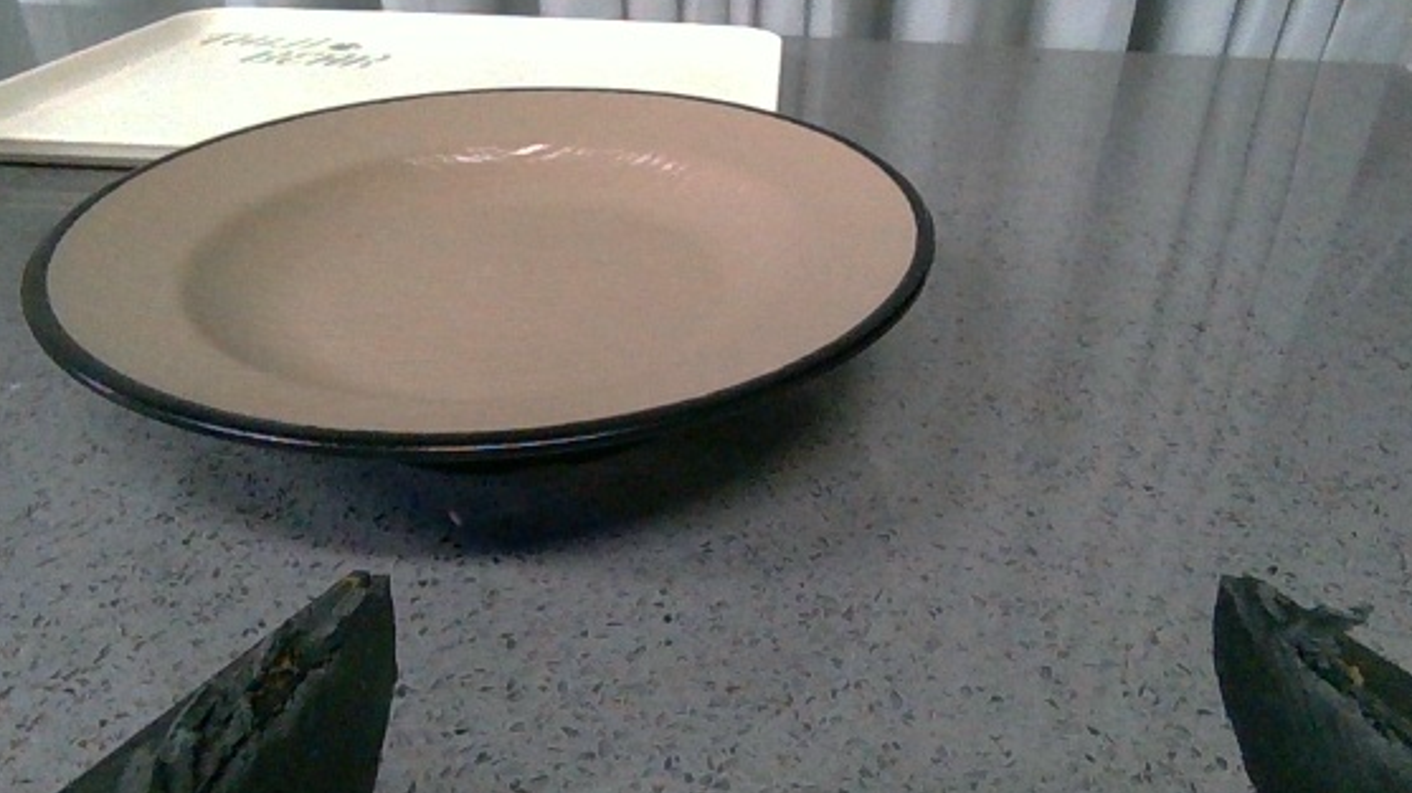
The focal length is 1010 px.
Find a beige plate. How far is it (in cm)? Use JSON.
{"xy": [482, 274], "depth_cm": 29.9}
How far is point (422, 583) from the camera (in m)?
0.212
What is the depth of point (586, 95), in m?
0.351
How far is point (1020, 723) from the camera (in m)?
0.183
